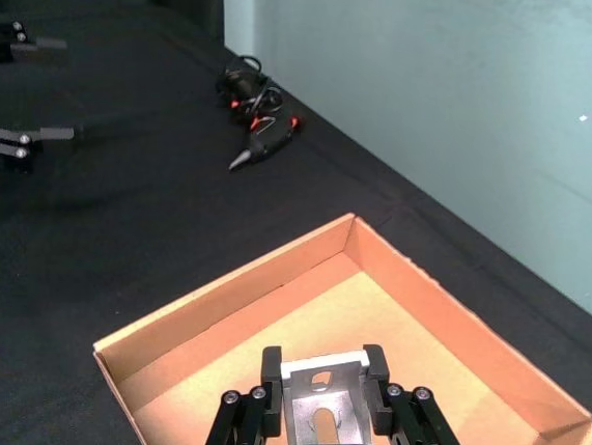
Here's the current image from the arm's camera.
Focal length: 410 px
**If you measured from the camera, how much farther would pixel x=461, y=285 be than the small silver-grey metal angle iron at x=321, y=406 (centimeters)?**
roughly 18.3 cm

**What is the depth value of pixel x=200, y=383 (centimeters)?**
roughly 24.5 cm

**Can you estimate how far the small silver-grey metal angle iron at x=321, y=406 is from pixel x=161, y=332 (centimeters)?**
roughly 12.3 cm

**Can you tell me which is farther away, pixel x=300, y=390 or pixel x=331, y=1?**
pixel x=331, y=1

